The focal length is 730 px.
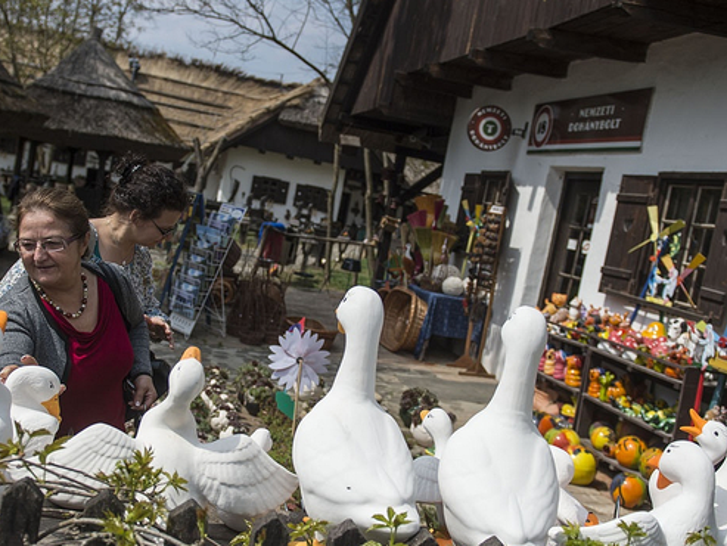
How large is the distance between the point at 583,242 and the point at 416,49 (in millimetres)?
2706

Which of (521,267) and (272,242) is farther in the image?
(272,242)

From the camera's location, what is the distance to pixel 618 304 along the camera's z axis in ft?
19.7

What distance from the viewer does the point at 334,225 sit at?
19737mm

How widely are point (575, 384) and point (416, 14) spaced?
4.38 m

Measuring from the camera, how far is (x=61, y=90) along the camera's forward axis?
46.2 feet

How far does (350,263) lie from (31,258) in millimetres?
10098

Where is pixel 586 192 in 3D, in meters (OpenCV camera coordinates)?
(2.01, -0.73, 6.87)

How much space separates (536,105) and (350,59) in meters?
2.84

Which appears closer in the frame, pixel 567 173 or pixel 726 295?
pixel 726 295

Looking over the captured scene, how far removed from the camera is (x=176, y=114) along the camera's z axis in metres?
22.2

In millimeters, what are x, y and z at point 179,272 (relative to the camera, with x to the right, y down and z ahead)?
(-2101, -8, 8126)

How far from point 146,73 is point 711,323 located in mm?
22426

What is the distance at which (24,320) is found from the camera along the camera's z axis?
79.0 inches

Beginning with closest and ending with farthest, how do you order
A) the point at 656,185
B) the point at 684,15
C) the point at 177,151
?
the point at 684,15
the point at 656,185
the point at 177,151

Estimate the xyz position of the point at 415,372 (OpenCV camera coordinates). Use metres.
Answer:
(0.51, 1.00, 7.37)

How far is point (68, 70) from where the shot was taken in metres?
14.6

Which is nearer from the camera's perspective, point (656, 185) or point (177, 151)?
point (656, 185)

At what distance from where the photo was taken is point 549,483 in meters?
1.61

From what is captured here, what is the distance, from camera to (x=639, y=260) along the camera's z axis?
19.0 ft

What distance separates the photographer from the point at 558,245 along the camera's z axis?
718 cm

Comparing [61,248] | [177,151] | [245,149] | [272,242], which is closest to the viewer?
[61,248]

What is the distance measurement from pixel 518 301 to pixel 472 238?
94 centimetres
